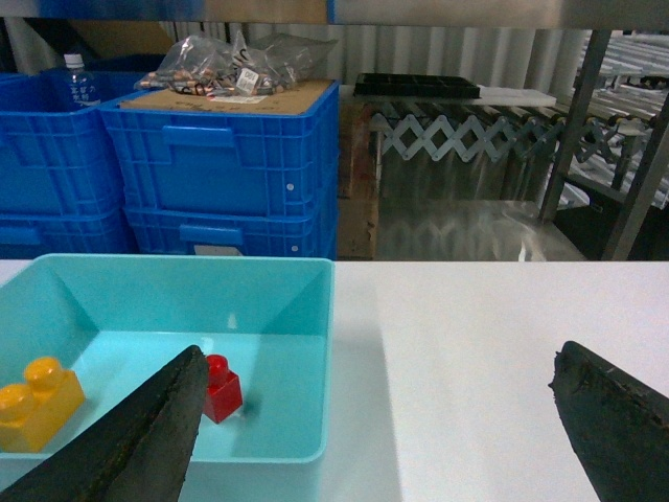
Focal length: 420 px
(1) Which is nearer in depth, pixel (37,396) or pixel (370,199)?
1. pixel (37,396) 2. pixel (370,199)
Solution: 1
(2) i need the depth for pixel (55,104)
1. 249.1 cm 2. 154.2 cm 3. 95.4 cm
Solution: 3
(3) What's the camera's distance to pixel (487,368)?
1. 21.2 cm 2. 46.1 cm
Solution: 2
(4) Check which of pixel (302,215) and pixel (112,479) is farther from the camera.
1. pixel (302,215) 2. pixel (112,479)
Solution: 1
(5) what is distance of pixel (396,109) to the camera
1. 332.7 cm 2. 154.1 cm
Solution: 2
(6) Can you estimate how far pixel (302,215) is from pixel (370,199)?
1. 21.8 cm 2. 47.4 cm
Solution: 2
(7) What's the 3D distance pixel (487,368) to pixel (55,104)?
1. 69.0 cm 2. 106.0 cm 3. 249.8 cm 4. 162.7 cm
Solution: 2
